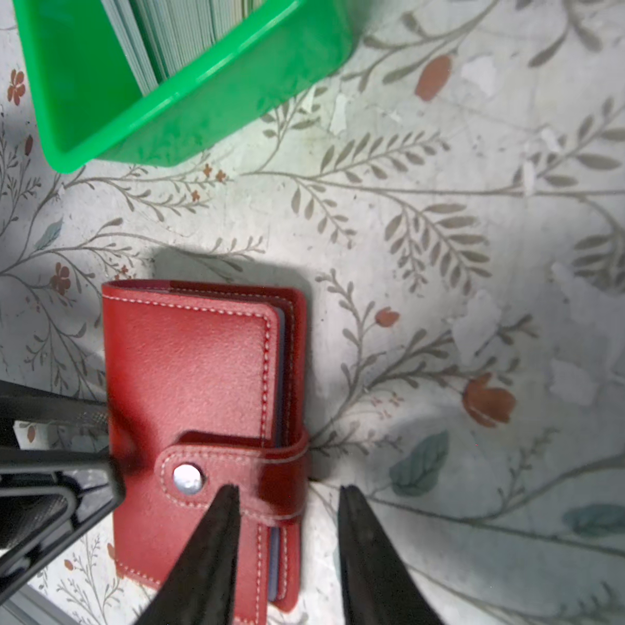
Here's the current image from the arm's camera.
TCP correction for the green tray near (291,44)	0.002 meters right and 0.101 meters up
the green tray along-axis offset from the jaw tips	0.035 meters
TCP correction for the red card holder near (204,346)	0.025 meters left and 0.029 meters up
depth reading for the red card holder	0.107 meters
